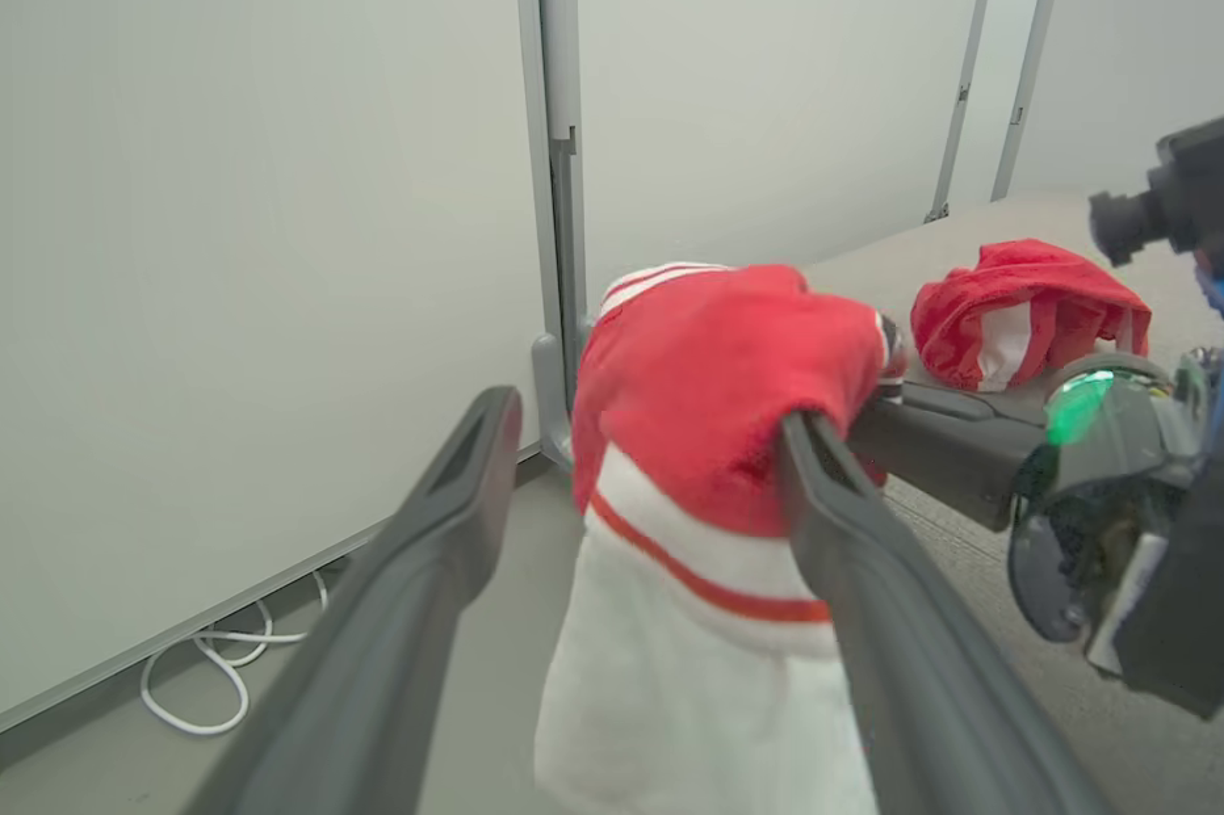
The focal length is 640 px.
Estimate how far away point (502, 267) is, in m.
0.77
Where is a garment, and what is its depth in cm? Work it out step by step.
Position in the image: (1017, 315)
Endpoints: (1011, 241), (1043, 370)
Apparent size = √((1043 − 1011)² + (370 − 241)²) = 133 px
Real size ≈ 9.5 cm
Distance from the camera = focal length × real size ÷ apparent size = 640 × 9.5 ÷ 133 = 45.7 cm
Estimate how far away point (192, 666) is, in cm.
67.6
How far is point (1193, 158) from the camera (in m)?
0.11
